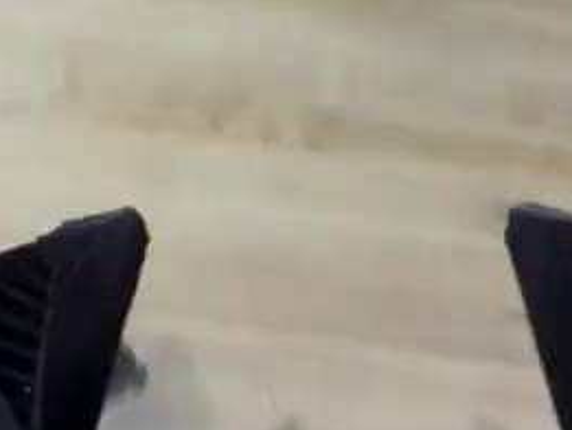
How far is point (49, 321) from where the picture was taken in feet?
0.478

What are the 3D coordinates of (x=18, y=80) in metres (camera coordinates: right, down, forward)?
(-0.196, -0.100, 0.594)

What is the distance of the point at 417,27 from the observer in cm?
63.0

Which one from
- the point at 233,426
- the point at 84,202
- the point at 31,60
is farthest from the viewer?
the point at 31,60

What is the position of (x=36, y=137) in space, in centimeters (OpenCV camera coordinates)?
(-17.7, -5.6, 57.5)

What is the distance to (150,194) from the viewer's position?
1.839ft

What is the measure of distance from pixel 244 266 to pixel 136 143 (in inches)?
4.76

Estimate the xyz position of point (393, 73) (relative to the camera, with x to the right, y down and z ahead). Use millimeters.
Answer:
(83, -109, 611)

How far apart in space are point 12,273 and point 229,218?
0.402 metres

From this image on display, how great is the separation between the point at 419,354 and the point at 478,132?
17.6 centimetres

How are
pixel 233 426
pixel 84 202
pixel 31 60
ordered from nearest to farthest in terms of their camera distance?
pixel 233 426, pixel 84 202, pixel 31 60

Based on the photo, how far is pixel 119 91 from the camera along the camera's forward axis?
1.948 feet

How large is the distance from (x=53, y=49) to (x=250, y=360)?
28.0 cm

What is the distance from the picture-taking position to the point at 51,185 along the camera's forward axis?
1.840ft

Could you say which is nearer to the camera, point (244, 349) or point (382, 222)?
point (244, 349)

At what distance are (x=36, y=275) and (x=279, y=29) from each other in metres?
0.494

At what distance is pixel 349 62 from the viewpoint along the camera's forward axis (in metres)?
0.613

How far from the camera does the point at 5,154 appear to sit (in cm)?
56.9

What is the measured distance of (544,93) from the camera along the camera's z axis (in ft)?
1.999

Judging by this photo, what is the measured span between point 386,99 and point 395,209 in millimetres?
91

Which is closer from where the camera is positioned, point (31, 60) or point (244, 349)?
point (244, 349)

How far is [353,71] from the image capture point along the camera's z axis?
609 millimetres
